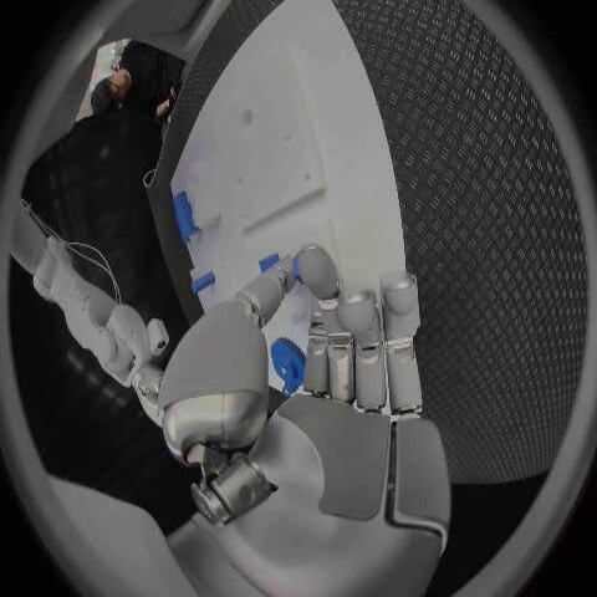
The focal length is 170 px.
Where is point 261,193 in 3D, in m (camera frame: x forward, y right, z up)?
(0.143, -0.038, 0.079)

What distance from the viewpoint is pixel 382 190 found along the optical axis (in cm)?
9.9

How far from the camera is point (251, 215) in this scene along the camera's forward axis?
161 millimetres

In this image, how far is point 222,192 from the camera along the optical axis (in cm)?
17.7

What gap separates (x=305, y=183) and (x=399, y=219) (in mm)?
74

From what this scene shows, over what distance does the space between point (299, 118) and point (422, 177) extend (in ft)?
0.314

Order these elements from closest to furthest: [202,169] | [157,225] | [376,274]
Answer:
1. [376,274]
2. [202,169]
3. [157,225]

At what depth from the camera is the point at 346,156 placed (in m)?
0.102

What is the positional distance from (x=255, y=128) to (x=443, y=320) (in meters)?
0.210

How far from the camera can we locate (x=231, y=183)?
162 millimetres

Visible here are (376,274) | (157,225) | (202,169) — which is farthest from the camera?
(157,225)

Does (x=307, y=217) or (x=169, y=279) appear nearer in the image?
(x=307, y=217)

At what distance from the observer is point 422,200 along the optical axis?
0.089 m

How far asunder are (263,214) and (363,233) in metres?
0.095

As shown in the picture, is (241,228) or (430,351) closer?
(430,351)

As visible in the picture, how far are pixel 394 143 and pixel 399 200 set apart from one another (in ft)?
0.107

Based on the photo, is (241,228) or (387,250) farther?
(241,228)

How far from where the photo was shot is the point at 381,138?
0.086 meters

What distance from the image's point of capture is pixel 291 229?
142 millimetres

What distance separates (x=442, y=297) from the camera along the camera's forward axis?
101mm

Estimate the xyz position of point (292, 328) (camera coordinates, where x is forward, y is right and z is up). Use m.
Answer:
(0.199, -0.011, -0.029)

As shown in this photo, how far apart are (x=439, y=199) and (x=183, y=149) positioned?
37.1cm

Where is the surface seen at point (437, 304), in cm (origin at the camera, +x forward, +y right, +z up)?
(10.5, 10.6, -0.4)
